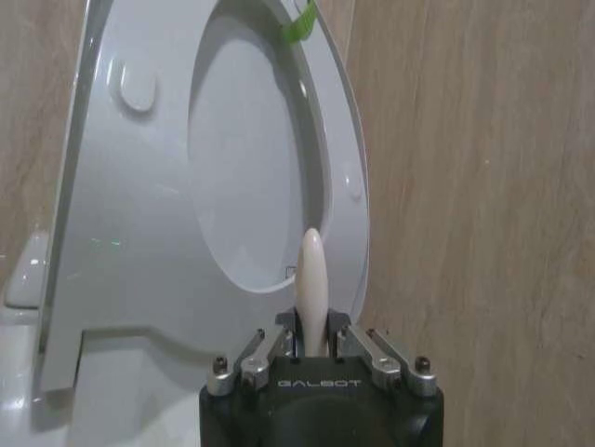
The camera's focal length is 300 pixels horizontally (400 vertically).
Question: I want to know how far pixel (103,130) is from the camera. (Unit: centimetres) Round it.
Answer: ~24 cm.

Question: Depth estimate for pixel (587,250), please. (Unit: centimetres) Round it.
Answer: ~50 cm.

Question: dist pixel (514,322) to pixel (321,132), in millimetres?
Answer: ~458 mm.

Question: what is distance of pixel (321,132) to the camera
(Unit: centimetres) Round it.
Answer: ~43 cm.

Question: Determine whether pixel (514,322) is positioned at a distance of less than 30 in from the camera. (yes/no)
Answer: Yes.

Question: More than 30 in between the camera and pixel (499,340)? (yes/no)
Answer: No.

